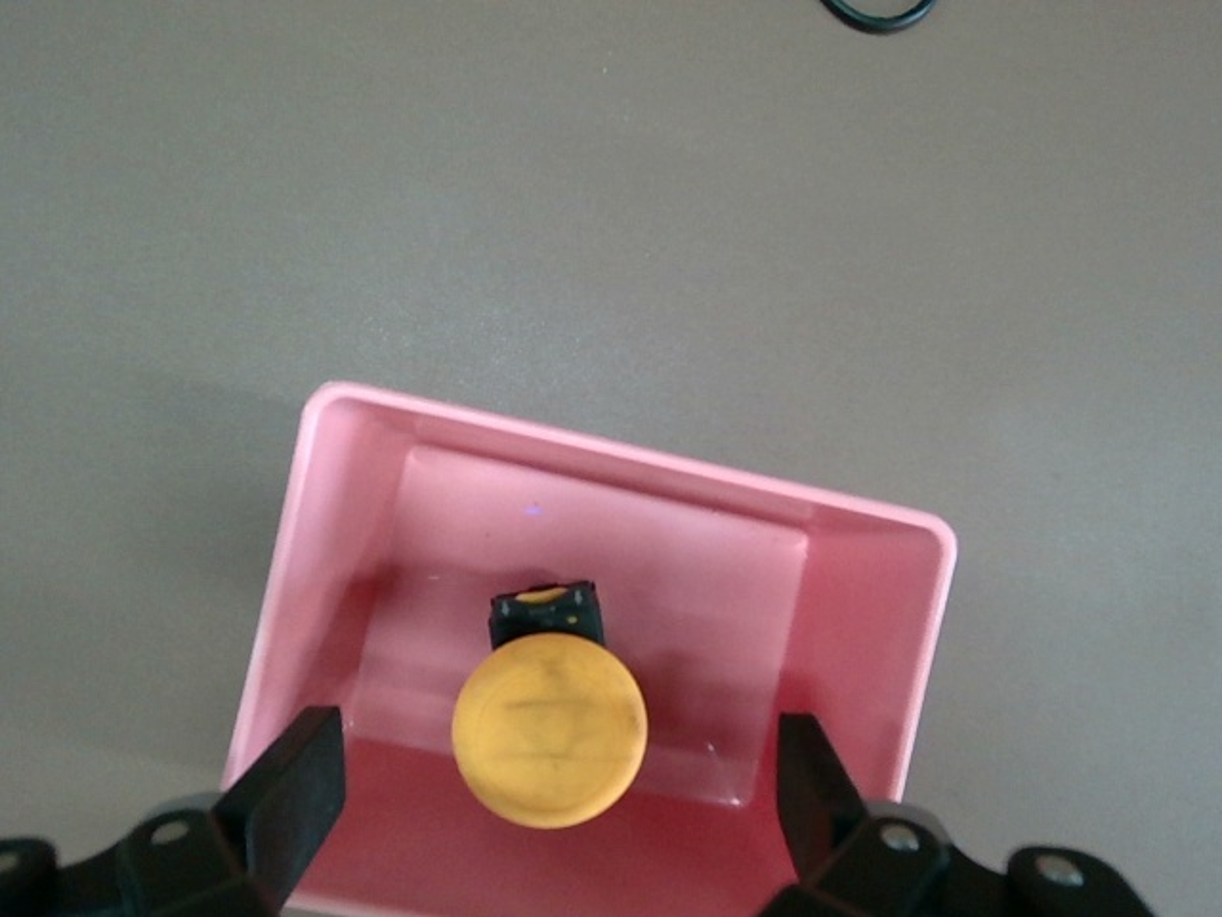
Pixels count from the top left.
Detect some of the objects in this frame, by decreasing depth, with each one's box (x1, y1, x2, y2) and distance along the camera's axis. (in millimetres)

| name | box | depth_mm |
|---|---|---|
| pink plastic bin | [225, 384, 955, 917] | 229 |
| black plastic object | [489, 581, 605, 650] | 185 |
| yellow round lid | [453, 632, 647, 829] | 144 |

